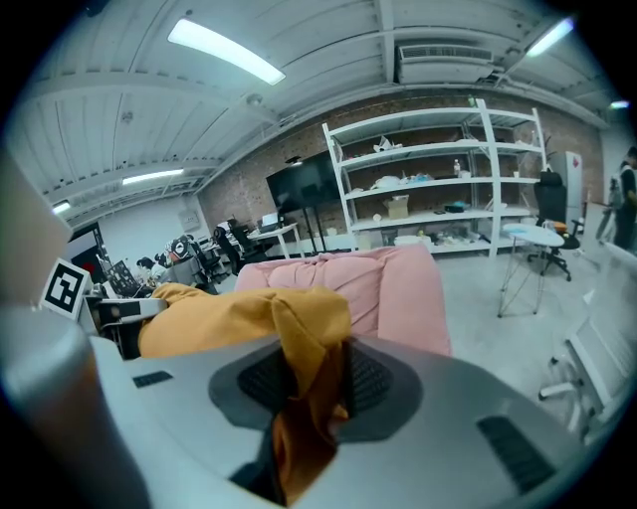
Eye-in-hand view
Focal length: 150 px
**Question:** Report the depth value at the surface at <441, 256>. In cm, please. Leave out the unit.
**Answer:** 177

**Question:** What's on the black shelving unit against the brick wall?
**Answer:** The shelving is white, not black; it holds assorted small items.

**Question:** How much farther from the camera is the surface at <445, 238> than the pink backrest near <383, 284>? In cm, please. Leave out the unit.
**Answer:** 135

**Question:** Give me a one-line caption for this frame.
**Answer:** A fisheye wrist-camera view of a gripper holding mustard-coloured fabric in front of a pink upholstered piece, in an open workshop or office space.

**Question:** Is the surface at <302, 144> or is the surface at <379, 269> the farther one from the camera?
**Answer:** surface at <302, 144>

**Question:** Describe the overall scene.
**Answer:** It's a large indoor room with a pale ceiling, strip lights and a brick wall, seen through a fisheye lens. Tall shelves with scattered items and a dark screen on a stand are along the wall, with cluttered desks to the left and office chairs and a small round table to the right. In the foreground, the gripper has hold of yellow-brown cloth next to something pink and padded.

